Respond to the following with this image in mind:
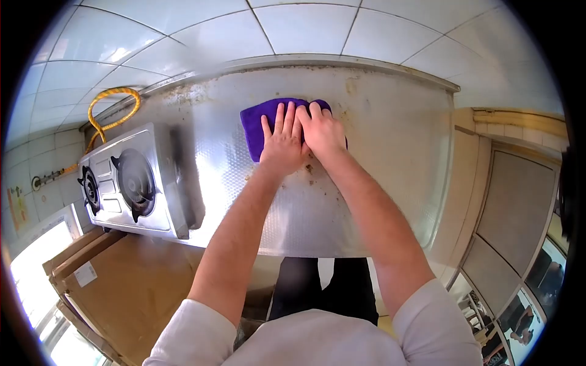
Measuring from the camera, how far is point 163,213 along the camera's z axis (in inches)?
18.30

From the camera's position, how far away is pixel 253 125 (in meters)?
0.436

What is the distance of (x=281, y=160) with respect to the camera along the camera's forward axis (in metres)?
0.396

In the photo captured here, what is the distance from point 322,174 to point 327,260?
668mm

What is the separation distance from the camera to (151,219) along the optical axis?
1.575 feet

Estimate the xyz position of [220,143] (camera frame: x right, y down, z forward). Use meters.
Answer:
(-0.183, -0.136, 0.471)

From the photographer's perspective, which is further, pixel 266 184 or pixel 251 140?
pixel 251 140

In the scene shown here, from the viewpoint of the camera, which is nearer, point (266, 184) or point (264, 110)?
point (266, 184)

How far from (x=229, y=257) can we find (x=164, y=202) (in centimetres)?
34.2

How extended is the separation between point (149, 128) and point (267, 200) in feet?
1.238

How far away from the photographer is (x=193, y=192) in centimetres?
52.9

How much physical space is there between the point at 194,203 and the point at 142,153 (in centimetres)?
22.9

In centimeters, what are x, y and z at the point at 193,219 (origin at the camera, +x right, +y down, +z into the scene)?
(-31.9, 8.9, 57.0)

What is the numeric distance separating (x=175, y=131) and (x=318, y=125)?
0.417 meters

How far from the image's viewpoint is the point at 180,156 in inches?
19.46

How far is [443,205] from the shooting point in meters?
0.461

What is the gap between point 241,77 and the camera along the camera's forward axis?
0.408 m

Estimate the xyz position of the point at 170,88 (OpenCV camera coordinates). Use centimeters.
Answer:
(-36.0, -32.1, 42.6)

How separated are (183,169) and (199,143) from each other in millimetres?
99

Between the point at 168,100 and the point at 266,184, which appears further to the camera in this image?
the point at 168,100

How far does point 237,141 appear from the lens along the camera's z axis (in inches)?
18.28
